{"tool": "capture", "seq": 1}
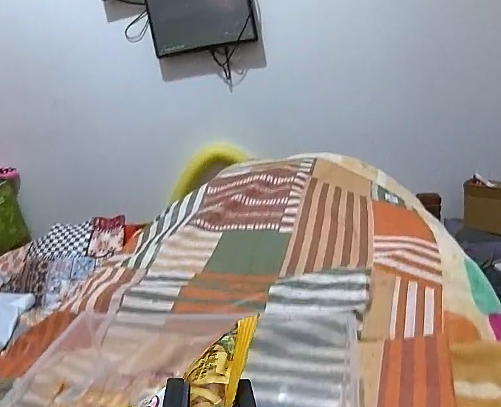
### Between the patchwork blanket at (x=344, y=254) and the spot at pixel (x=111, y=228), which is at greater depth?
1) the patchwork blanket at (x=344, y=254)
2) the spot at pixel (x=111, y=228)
2) the spot at pixel (x=111, y=228)

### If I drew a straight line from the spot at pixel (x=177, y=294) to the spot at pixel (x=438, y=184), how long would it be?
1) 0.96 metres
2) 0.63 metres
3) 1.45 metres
3) 1.45 metres

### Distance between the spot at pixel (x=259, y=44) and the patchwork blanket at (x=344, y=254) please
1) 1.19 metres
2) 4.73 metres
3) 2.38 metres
1) 1.19 metres

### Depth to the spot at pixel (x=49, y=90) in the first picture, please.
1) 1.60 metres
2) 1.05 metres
1) 1.60 metres

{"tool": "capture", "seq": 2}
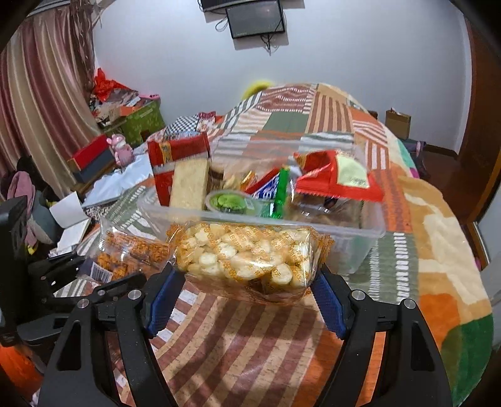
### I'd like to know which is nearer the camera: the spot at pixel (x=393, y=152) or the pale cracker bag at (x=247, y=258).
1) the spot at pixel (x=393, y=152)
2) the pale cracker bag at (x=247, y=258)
2) the pale cracker bag at (x=247, y=258)

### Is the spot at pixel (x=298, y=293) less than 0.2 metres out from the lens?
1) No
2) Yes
2) Yes

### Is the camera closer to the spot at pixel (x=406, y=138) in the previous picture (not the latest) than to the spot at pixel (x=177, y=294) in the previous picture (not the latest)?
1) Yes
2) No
2) No

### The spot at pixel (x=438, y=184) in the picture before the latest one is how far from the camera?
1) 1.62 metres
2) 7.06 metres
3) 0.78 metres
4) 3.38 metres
1) 1.62 metres

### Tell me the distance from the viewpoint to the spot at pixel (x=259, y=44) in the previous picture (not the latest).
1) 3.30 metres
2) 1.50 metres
2) 1.50 metres

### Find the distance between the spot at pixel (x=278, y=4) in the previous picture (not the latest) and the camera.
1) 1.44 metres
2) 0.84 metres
1) 1.44 metres

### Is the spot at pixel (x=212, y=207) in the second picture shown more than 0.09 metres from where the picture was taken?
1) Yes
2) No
1) Yes

